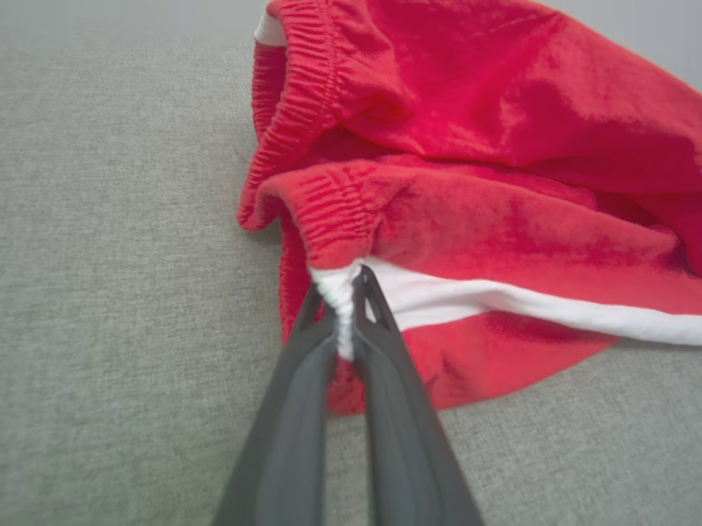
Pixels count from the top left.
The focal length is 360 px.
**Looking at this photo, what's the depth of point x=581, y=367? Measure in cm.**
It's roughly 15.4 centimeters from the lens.

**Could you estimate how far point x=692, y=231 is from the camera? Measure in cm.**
About 17.5 centimeters from the camera.

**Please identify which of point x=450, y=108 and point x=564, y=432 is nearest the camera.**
Pretty sure it's point x=564, y=432.

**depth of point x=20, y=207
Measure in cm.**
Close to 13.6 centimeters.

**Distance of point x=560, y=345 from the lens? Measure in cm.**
It's 15.4 centimeters away.

